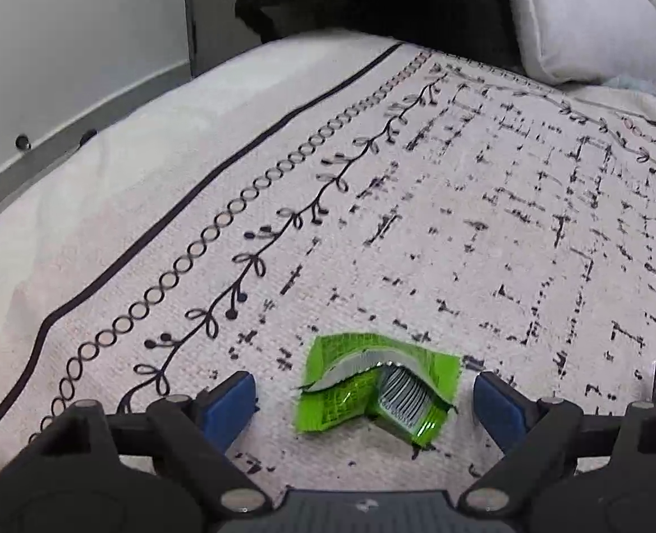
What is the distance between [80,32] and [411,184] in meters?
1.146

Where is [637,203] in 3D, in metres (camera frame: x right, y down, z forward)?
(0.212, -0.046, 0.228)

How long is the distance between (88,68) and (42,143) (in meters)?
0.247

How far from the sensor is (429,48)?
1.156ft

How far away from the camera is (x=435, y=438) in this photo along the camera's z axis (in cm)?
14.0

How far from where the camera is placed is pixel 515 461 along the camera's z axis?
0.219 feet

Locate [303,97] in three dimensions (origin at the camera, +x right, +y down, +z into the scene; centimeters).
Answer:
(-1.9, -12.1, 28.4)

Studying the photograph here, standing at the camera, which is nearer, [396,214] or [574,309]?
[574,309]

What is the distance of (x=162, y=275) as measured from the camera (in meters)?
0.185

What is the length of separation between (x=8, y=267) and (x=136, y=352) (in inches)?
4.31

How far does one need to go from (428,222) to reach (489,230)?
0.107 feet

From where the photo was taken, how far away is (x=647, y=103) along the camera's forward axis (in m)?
0.271

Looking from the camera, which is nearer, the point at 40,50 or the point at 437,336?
the point at 437,336

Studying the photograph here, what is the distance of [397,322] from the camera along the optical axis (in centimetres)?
16.9

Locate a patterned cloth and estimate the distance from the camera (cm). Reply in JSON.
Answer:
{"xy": [482, 196], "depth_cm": 22.1}

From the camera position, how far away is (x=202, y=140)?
25.0cm

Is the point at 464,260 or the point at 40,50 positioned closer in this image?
the point at 464,260

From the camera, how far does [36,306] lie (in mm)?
169
